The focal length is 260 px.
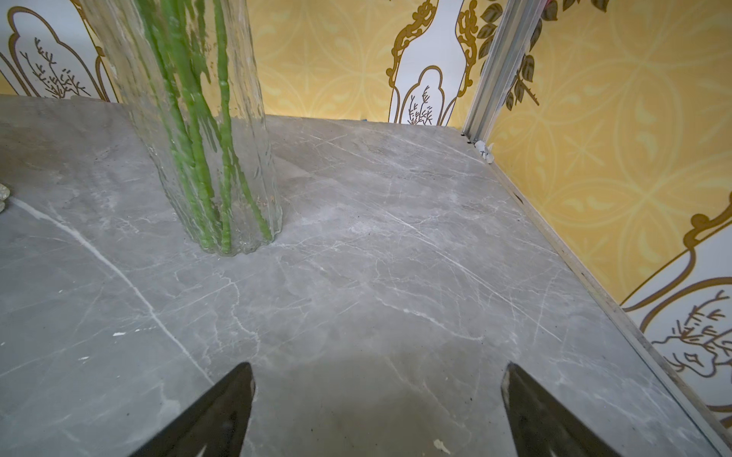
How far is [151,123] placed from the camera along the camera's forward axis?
0.15 meters

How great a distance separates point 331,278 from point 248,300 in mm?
66

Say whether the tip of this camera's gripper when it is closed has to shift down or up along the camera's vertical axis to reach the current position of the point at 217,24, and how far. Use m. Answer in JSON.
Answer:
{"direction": "up", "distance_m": 0.147}

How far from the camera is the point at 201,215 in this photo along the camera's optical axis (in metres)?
0.20

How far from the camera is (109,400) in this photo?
144mm

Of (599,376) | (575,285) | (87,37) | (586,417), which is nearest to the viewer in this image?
(586,417)

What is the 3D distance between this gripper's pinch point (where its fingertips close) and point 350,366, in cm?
9.1

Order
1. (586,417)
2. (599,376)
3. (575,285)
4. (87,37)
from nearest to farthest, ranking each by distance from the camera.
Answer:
(586,417), (599,376), (575,285), (87,37)

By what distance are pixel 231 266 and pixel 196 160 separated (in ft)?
0.28

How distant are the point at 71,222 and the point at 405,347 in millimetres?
298

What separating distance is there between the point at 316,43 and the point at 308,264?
343mm

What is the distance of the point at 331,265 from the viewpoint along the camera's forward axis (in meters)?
0.23

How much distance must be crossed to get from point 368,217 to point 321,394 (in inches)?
6.75

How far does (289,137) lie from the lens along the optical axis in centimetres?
38.9

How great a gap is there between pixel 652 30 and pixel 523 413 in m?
0.39

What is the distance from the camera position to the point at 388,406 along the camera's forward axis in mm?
164

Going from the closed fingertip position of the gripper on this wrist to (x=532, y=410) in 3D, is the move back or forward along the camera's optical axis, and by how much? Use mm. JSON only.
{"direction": "back", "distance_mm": 20}

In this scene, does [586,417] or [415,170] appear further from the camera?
[415,170]

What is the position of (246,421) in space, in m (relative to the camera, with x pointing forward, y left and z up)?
(0.093, 0.046, -0.065)

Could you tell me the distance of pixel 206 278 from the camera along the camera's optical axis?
0.668 feet

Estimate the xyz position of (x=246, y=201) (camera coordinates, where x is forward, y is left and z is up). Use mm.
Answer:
(196, 98, 20)

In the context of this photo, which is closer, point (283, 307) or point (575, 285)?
point (283, 307)

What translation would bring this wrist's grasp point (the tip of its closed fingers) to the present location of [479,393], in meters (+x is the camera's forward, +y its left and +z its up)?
(0.083, -0.072, -0.056)

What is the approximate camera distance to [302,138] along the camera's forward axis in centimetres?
39.6

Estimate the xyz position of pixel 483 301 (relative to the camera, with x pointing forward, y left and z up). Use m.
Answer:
(0.235, -0.099, -0.061)

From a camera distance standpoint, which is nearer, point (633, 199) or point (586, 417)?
point (586, 417)

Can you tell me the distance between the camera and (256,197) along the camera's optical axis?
199 millimetres
